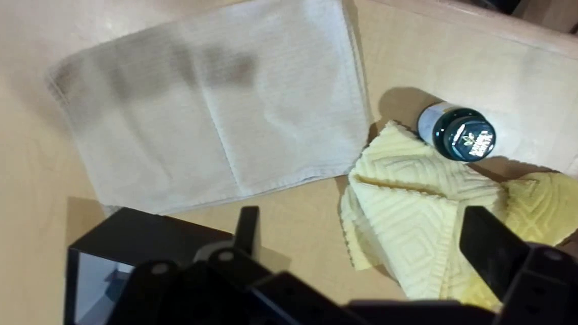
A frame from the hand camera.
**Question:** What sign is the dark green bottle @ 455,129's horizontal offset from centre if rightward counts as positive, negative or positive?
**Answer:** Positive.

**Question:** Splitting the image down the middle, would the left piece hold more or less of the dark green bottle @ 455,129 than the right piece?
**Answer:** Less.

